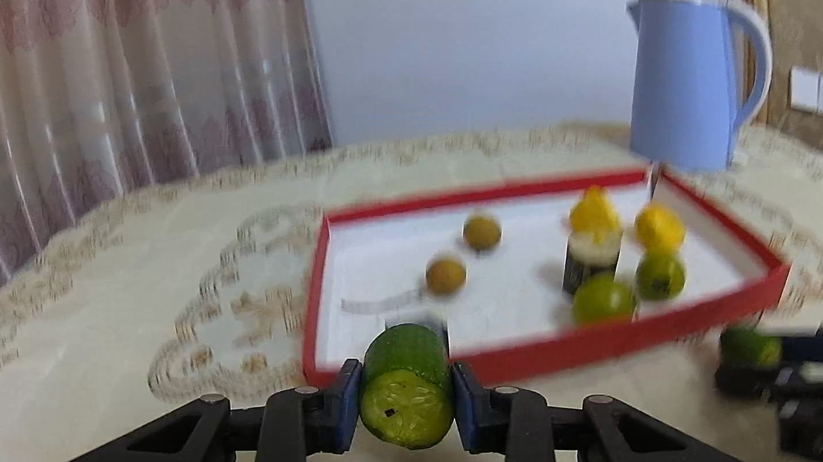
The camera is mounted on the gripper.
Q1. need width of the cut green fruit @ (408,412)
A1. 0.03 m.

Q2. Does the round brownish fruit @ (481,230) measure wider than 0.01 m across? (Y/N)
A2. Y.

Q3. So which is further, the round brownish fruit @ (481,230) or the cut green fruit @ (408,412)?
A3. The round brownish fruit.

